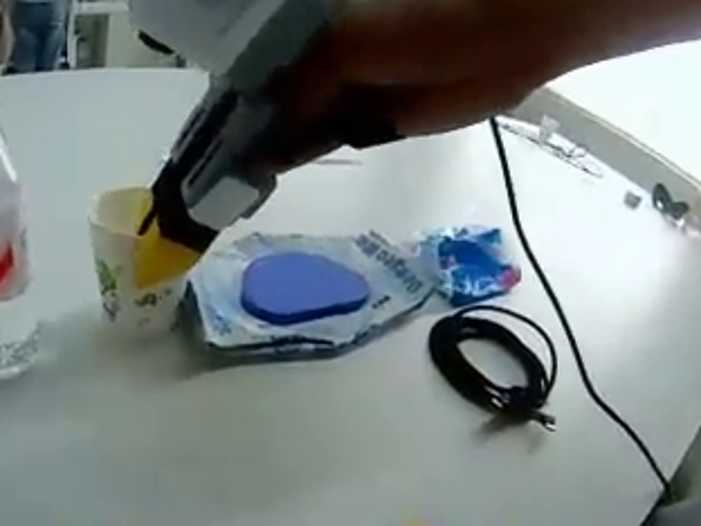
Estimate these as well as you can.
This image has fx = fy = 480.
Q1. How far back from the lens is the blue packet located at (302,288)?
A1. 35.6 cm

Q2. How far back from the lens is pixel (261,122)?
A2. 19.0 cm

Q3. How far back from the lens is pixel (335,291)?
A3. 36.8 cm

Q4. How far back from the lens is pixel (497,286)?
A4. 47.5 cm

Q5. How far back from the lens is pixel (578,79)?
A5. 245.5 cm

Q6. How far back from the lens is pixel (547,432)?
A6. 31.7 cm

